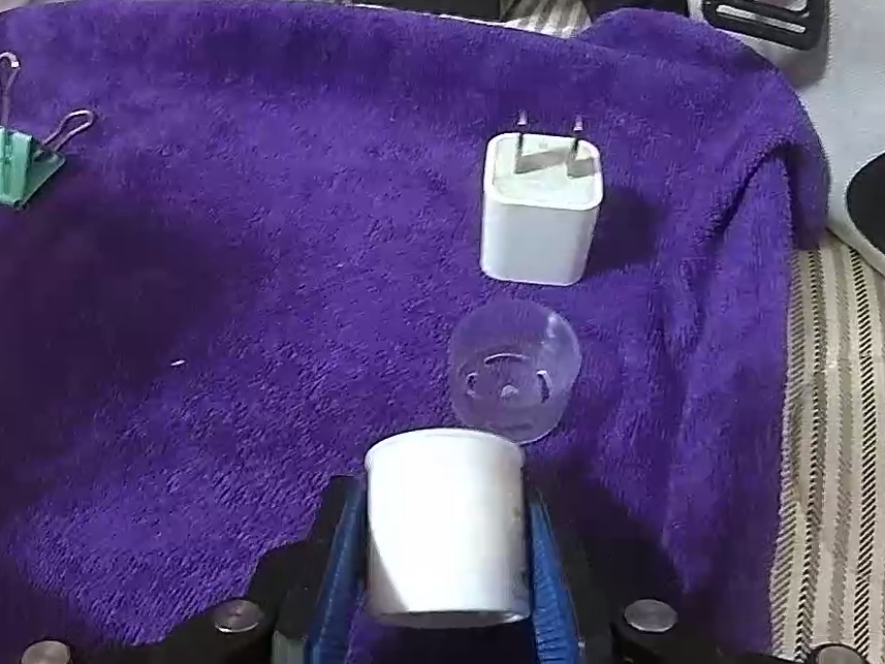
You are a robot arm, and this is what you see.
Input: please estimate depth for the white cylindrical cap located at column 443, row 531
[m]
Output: About 0.099 metres
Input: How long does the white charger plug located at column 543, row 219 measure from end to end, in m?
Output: About 0.038 metres
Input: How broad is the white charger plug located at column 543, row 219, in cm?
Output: About 2.7 centimetres
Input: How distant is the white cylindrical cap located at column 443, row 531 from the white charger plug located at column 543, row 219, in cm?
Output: About 7.6 centimetres
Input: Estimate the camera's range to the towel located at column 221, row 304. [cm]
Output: About 16.0 centimetres
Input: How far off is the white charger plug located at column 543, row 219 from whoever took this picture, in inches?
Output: About 5.6 inches
